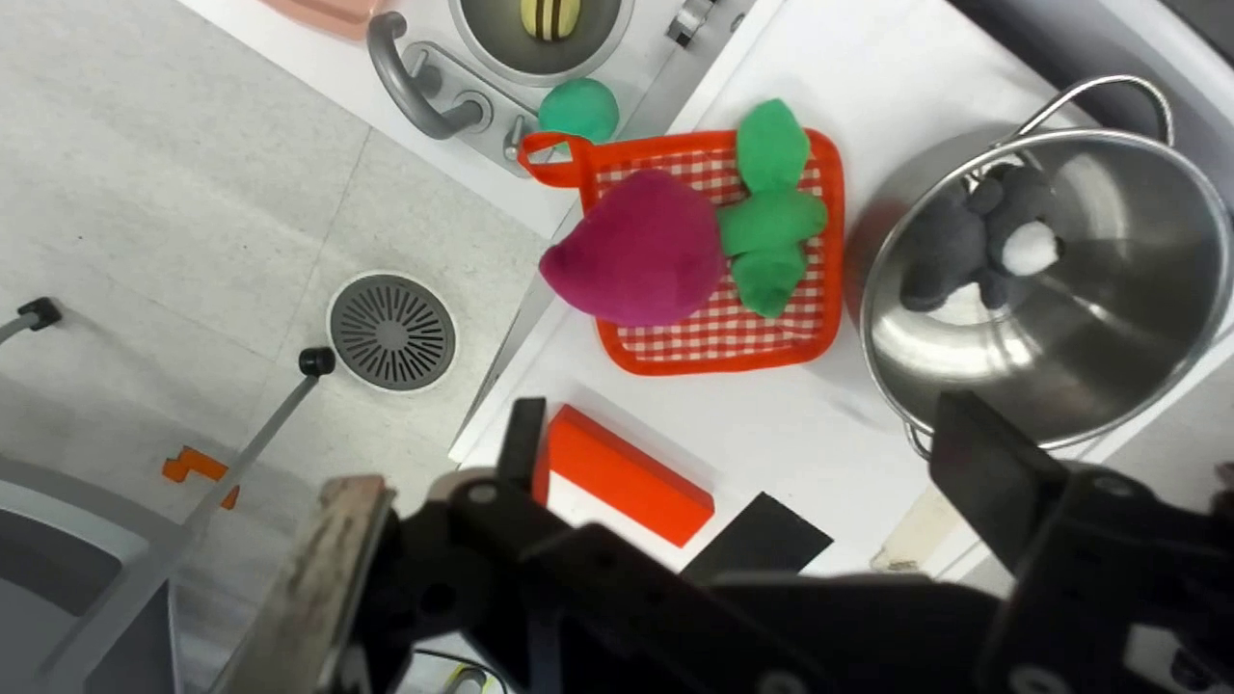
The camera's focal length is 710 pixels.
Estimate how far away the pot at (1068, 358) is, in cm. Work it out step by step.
Physical size ≈ 12.9 cm
Edges: (978, 131), (1108, 430)
Size in pixels = √((1108 − 978)² + (430 − 131)²) = 326 px
Distance from the camera = focal length × physical size ÷ size in pixels = 710 × 12.9 ÷ 326 = 28.1 cm
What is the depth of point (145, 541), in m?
0.922
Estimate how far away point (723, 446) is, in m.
0.353
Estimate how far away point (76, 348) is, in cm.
139.1
